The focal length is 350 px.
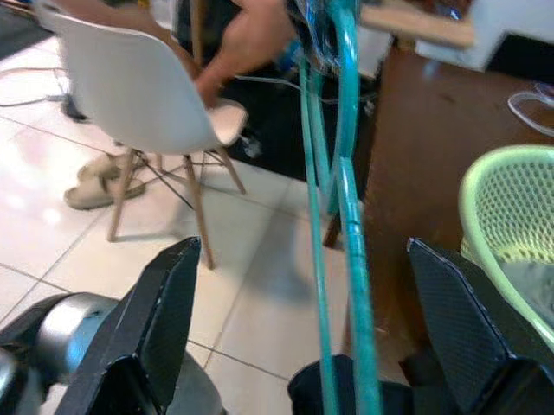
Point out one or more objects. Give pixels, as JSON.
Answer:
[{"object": "hanger", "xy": [345, 207]}]

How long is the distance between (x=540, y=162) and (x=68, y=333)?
497mm

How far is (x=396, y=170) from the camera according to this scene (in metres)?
0.468

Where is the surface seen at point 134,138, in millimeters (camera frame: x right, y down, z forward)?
(-336, -153, 834)

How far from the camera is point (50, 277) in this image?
1.123 metres

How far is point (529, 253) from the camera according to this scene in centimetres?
38.8

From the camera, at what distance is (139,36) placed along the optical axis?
1.959 feet

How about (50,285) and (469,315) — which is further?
(50,285)

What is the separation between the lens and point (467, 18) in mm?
1074

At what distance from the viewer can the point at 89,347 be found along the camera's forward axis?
0.069 metres

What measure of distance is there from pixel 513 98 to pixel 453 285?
718 mm

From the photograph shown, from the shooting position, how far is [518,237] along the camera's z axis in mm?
397

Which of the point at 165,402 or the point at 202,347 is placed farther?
the point at 202,347

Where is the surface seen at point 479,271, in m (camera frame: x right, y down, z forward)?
(0.050, 0.017, 0.086)

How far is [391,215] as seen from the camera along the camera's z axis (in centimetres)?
40.9

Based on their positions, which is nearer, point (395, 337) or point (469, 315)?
point (469, 315)

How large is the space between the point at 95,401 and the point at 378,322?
28.4 cm
